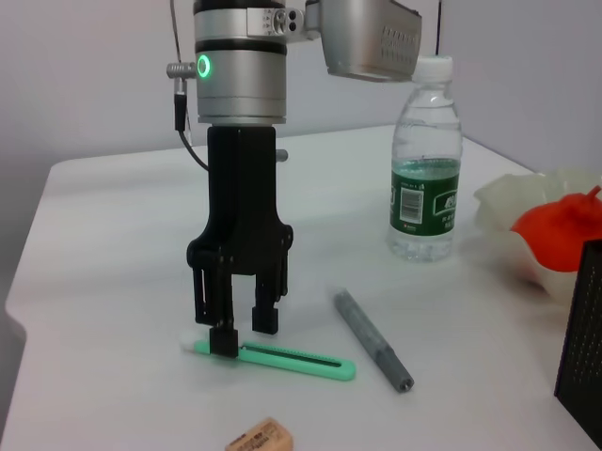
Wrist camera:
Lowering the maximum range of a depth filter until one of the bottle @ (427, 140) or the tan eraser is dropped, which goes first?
the bottle
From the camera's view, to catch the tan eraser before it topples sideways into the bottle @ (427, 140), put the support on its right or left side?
right
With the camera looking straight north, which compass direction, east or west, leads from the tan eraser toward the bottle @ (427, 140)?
east
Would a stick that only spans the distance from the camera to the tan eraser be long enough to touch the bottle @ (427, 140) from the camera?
no
